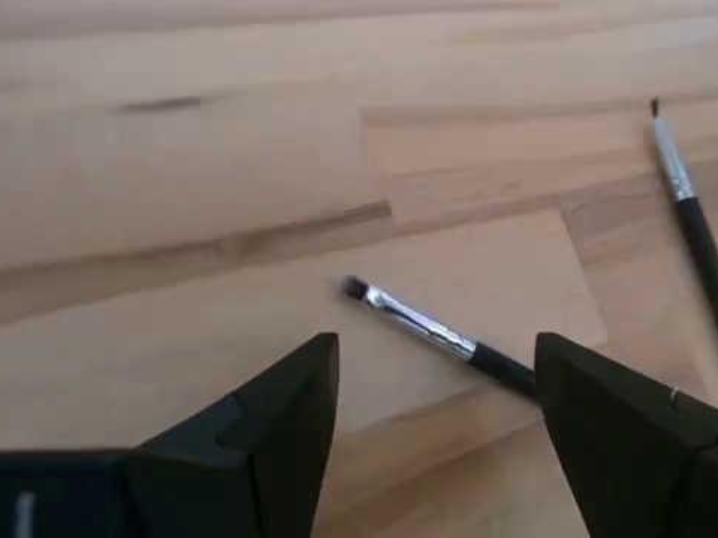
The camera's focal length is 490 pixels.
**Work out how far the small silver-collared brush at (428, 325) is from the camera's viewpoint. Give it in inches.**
Roughly 4.9 in

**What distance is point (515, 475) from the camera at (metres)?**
Roughly 0.118 m

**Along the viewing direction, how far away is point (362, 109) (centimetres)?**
Roughly 13.9 cm

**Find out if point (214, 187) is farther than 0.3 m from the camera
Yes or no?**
No

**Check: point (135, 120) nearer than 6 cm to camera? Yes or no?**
No

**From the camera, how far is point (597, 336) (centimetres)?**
Roughly 13.3 cm

